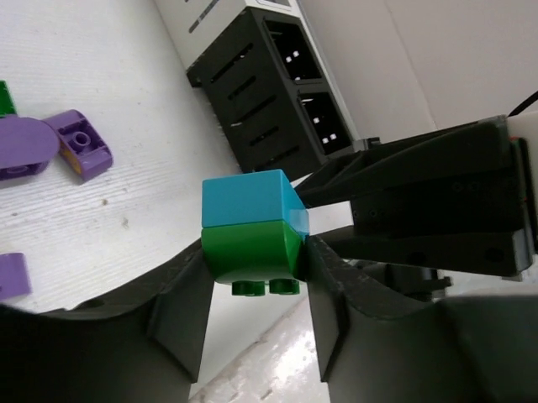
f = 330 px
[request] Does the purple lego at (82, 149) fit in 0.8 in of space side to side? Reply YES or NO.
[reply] NO
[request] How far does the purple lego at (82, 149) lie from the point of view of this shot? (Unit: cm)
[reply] 29.3
